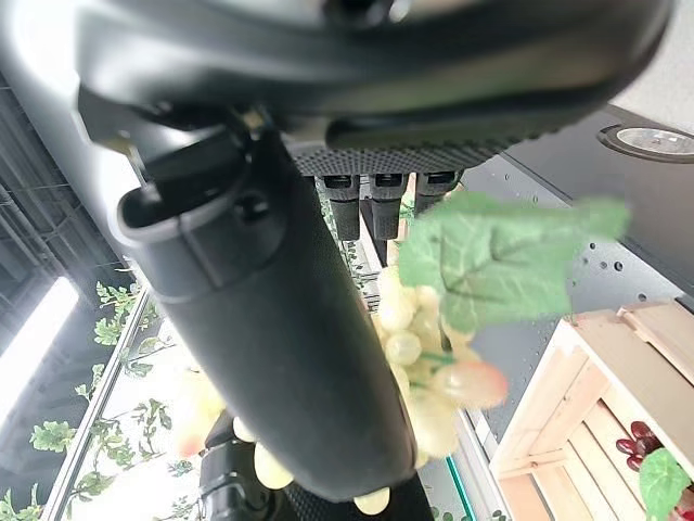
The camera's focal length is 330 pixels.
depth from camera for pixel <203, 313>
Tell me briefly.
The range from the camera to pixel <203, 313> is 0.055m.
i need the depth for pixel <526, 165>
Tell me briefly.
The estimated depth of pixel <526, 165> from the camera is 0.564m.
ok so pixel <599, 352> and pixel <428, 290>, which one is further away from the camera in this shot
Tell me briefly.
Of the two, pixel <599, 352> and pixel <428, 290>, the farther is pixel <599, 352>.
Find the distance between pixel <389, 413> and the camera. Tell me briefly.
Relative to the camera, pixel <389, 413> sits at a depth of 0.082m.
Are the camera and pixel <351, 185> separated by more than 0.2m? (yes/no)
No.
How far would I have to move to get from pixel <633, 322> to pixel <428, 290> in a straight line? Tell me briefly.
Pixel <633, 322> and pixel <428, 290> sit about 0.332m from each other.
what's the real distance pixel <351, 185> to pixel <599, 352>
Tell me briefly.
The estimated distance from pixel <599, 352> to pixel <351, 185> is 0.325m.
